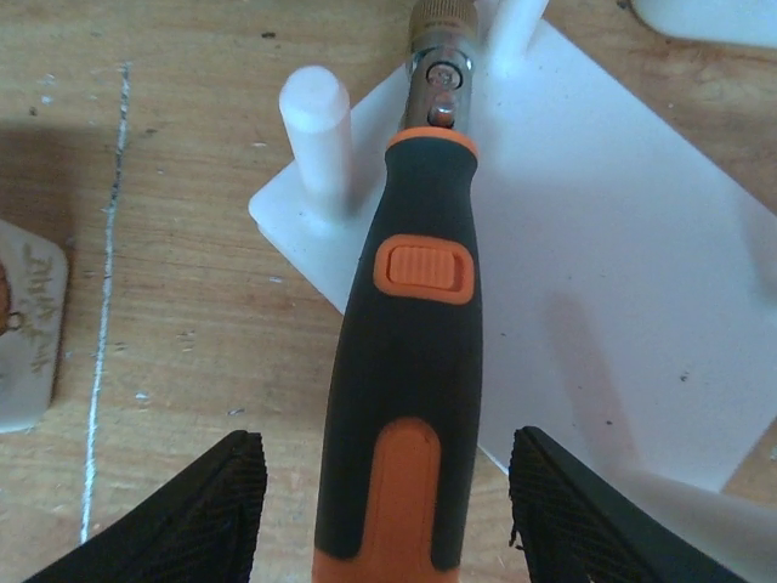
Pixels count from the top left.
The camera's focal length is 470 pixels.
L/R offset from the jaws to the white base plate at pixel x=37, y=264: 0.102 m to the left
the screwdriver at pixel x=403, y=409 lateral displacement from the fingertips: 0.003 m to the right
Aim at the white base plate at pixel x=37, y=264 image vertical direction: up
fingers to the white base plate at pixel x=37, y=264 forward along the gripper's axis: 0.051 m
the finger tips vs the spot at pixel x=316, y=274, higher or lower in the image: lower
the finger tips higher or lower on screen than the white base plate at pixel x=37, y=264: lower
